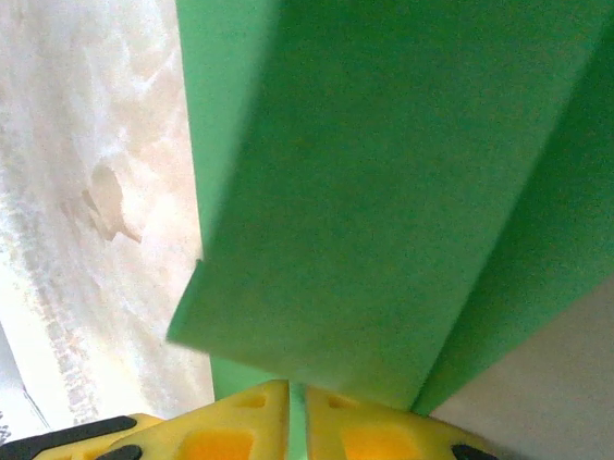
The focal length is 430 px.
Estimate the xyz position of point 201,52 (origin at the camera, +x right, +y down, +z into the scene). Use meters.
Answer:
(-0.020, -0.034, 0.082)

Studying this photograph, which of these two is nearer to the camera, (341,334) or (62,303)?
(341,334)

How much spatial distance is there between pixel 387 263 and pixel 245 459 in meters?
0.04

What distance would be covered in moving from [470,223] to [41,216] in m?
0.23

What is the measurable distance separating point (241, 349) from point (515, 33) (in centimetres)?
7.5

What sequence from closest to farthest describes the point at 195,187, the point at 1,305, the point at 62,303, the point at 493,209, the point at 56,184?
the point at 493,209, the point at 195,187, the point at 56,184, the point at 62,303, the point at 1,305

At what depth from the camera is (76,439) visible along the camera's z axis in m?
0.12

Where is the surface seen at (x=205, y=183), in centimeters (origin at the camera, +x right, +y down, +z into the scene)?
(-2.3, -1.1, 9.6)

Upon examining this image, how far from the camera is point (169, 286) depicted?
0.433 ft

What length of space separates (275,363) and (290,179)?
0.130ft

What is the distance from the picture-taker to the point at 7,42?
0.573 feet

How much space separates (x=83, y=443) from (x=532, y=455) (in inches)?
4.63

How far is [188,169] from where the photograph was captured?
0.10 meters

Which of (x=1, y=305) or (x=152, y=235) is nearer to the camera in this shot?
(x=152, y=235)

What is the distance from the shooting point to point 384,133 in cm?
5.9

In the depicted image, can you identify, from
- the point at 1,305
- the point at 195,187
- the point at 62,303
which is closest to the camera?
the point at 195,187

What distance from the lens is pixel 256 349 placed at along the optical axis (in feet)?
0.30

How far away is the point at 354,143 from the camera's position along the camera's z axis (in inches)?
2.46

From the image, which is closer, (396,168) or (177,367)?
(396,168)

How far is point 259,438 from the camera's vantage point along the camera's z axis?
0.214 feet

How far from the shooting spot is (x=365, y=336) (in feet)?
0.24

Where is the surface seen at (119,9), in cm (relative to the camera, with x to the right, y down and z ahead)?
(-4.6, -5.4, 10.4)

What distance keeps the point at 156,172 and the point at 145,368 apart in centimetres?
9.7
